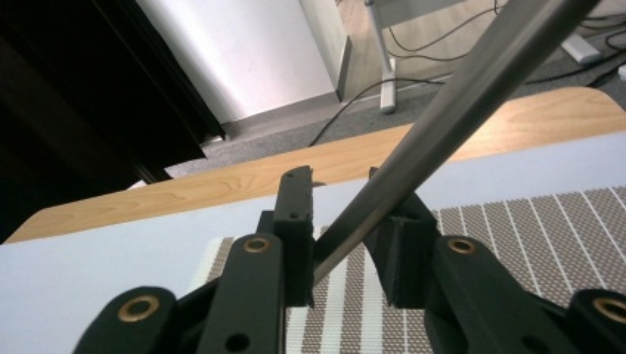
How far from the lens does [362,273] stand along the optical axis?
197 millimetres

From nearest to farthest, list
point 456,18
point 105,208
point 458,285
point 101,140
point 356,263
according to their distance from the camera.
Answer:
1. point 458,285
2. point 356,263
3. point 105,208
4. point 101,140
5. point 456,18

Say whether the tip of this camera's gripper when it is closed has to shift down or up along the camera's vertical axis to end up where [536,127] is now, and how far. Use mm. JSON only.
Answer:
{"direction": "up", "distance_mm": 45}

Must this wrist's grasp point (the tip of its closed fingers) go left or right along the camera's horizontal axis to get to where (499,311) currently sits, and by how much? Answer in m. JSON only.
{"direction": "right", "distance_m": 0.023}

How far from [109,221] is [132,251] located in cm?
14.5

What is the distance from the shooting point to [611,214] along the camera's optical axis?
0.165m

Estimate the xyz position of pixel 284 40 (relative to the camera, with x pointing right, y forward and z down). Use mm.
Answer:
(-136, 1549, -658)

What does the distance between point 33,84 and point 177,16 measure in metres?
0.679

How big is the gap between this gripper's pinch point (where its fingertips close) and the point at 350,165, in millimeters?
202

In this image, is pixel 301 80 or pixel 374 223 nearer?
pixel 374 223

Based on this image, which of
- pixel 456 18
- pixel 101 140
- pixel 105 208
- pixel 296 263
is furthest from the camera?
pixel 456 18

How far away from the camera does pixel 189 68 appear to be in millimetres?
1739

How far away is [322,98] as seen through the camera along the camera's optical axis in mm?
1723

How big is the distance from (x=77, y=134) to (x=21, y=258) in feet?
3.864

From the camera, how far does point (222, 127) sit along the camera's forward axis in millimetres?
1987

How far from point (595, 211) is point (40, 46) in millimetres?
1554

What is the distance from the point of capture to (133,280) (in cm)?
28.2

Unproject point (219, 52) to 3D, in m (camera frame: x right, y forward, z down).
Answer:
(-0.478, 1.642, -0.638)

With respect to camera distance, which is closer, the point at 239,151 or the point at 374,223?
the point at 374,223

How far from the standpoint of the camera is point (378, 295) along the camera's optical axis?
18.2cm

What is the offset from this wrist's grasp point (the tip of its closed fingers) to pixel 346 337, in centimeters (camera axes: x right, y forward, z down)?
(0.9, 6.0, 8.0)

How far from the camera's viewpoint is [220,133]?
6.493 ft

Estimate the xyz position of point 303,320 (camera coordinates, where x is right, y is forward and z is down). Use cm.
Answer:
(-0.5, 19.0, 8.6)

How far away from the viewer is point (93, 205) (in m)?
0.487

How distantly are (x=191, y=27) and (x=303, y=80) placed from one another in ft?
1.996

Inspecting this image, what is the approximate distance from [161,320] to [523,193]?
8.18 inches

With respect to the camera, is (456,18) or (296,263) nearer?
(296,263)
